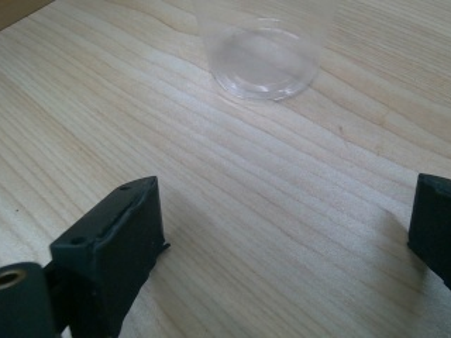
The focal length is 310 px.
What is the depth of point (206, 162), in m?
0.114
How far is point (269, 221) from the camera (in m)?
0.103
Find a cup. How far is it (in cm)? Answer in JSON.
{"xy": [262, 34], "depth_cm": 12.9}
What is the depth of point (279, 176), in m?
0.112
